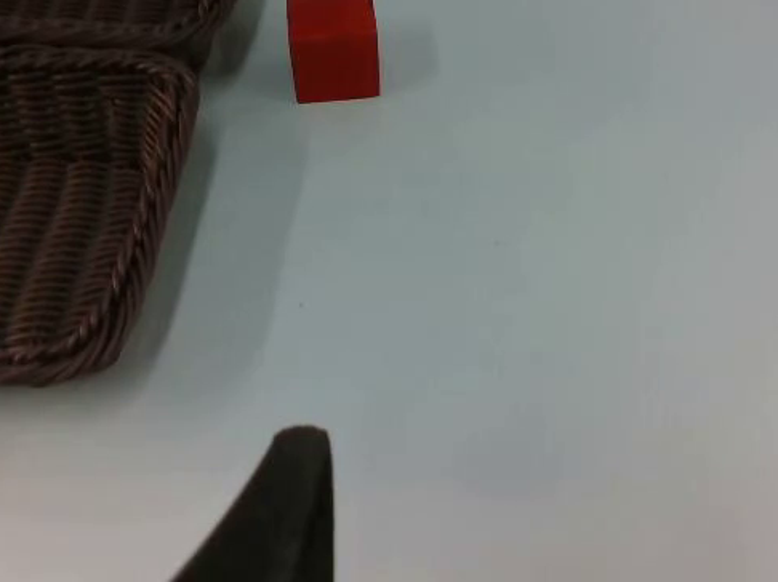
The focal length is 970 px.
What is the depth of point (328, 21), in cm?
54.5
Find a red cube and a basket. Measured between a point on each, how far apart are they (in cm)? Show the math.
Red cube: at (332, 18), depth ≈ 54.6 cm
Basket: at (21, 167), depth ≈ 53.5 cm
Offset in the image plane ≈ 18.8 cm
Depth offset = 54.6 - 53.5 = 1.1 cm
Straight-line distance = √(offset in the image plane² + depth offset²) = √(18.8² + 1.1²) = 18.8 cm
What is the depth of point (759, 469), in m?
0.414
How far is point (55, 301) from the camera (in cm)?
47.2
